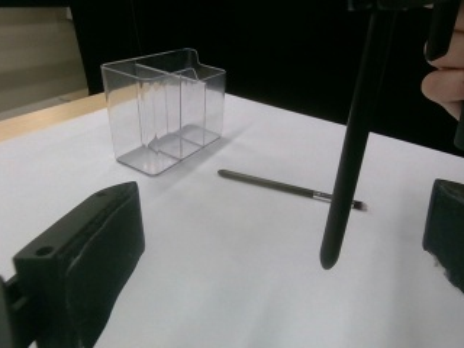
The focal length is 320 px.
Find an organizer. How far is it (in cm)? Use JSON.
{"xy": [163, 89], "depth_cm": 28.5}
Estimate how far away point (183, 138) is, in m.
0.339
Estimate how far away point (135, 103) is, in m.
0.291
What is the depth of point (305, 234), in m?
0.272
